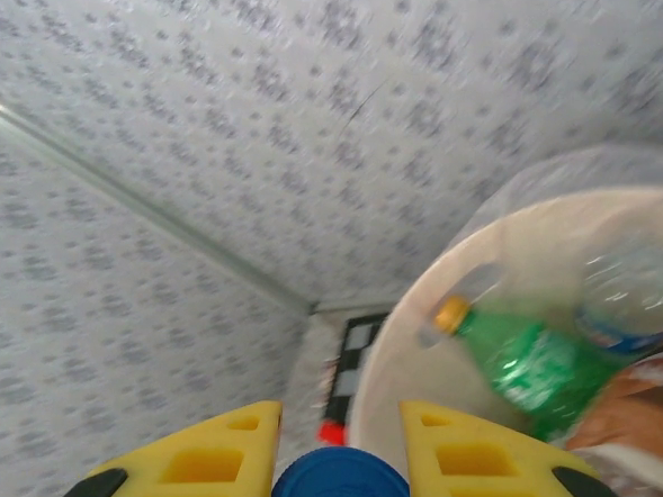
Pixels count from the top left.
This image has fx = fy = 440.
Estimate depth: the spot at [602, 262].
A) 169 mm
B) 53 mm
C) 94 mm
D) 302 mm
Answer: D
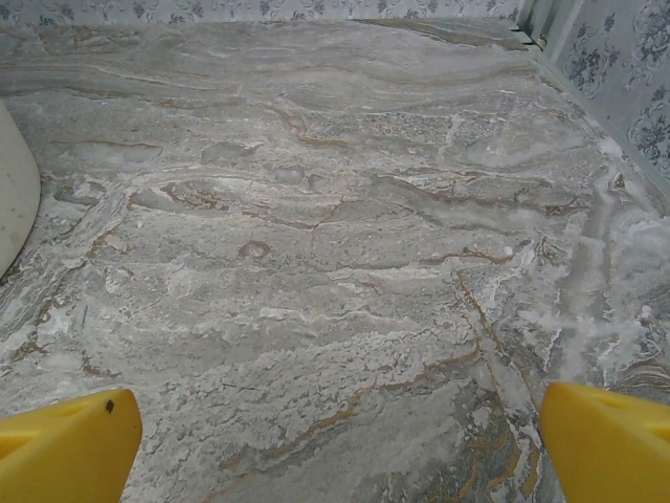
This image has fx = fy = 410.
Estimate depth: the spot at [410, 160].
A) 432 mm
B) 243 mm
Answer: B
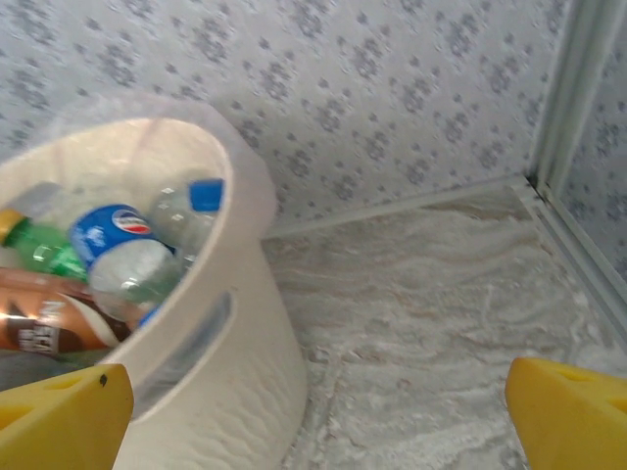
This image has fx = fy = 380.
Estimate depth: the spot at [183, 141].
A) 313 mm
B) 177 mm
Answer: A
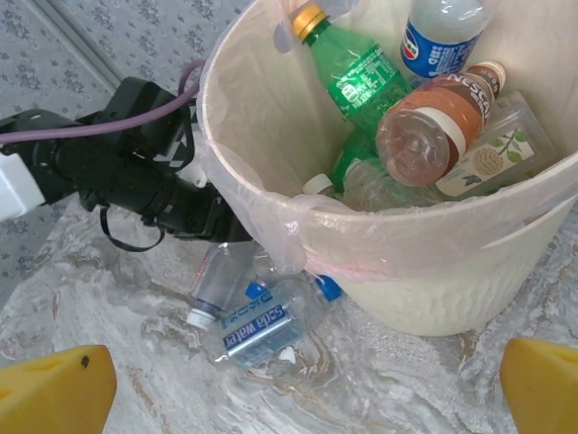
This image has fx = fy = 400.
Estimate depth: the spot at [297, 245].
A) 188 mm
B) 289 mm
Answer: A
